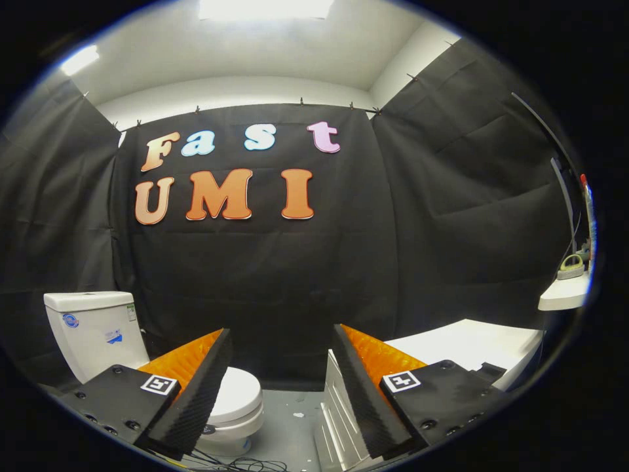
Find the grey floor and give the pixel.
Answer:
(287, 419)

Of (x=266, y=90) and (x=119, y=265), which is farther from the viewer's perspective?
(x=266, y=90)

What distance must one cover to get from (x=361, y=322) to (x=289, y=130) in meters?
1.478

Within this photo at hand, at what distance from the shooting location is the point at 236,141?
1.257 metres

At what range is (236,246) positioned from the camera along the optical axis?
1.137m

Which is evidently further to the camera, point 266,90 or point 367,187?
point 266,90

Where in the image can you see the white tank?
(93, 332)

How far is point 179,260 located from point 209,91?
5.968 ft

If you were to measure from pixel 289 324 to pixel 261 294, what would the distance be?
25.5cm

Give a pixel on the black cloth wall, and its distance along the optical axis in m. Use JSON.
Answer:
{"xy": [265, 275], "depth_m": 1.127}

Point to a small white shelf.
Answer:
(563, 297)

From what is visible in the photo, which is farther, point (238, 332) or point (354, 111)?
point (354, 111)

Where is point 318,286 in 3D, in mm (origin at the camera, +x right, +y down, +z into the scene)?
(28, 314, 1148)

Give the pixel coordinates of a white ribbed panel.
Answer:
(340, 419)

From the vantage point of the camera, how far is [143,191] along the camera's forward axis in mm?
1142

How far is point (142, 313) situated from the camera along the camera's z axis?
1.035 m

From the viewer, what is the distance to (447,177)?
0.953 m

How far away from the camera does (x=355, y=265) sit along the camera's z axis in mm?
1182

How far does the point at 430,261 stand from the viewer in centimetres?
100.8

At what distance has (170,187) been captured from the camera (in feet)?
3.808

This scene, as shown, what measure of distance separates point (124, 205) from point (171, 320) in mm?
1023

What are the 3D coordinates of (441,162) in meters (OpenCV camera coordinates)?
(0.729, -0.471, 0.981)
